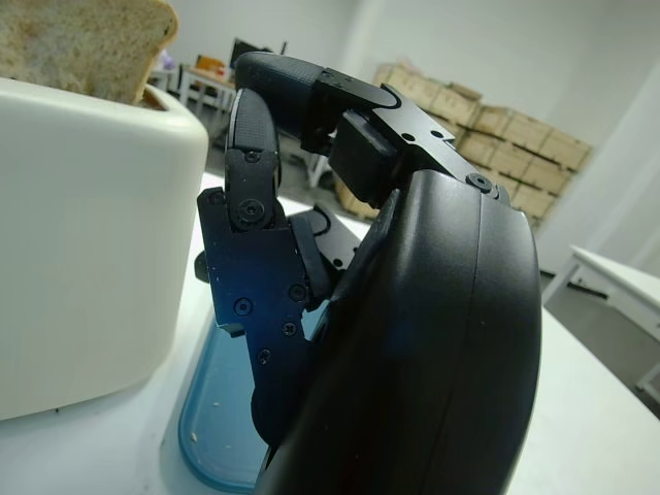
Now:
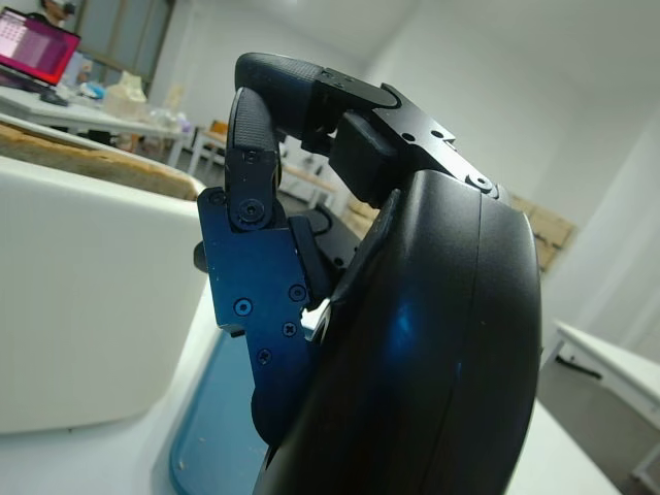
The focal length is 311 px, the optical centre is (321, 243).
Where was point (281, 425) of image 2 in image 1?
on the gripper
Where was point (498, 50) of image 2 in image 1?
out of view
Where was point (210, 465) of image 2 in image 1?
[227, 432]
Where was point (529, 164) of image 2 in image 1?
[546, 79]
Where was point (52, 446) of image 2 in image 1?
[40, 430]
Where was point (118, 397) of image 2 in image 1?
[110, 369]
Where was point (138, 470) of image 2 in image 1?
[145, 446]
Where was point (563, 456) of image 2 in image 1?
[592, 382]
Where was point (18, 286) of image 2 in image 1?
out of view
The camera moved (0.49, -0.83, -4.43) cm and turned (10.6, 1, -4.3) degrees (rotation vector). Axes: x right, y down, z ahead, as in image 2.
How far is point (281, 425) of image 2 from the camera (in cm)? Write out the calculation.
Same point in image 1: it moves with the camera, so can't triangulate
Depth ≈ 6.8 cm
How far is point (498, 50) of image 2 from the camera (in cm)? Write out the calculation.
Same point in image 1: out of view, so can't triangulate
Depth ≈ 288.3 cm
